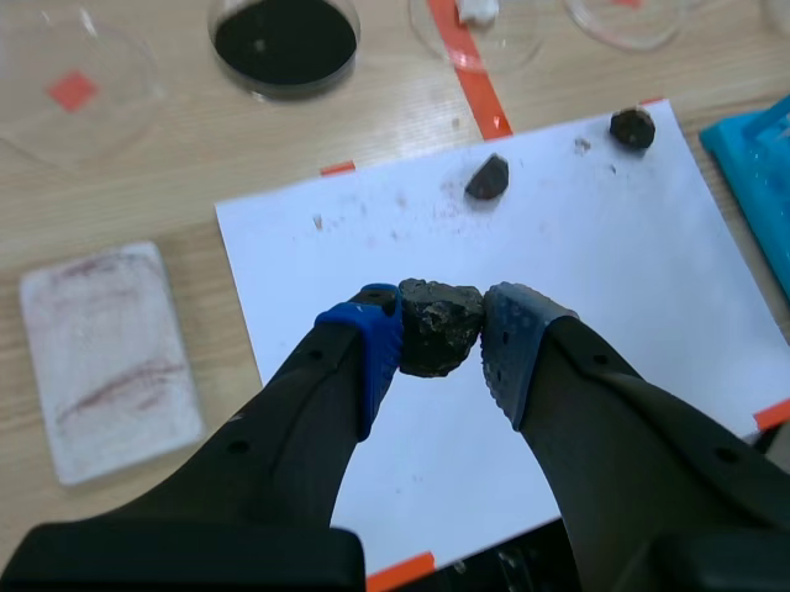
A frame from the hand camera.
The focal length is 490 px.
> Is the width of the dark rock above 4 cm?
No
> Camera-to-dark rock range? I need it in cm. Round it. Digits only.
14
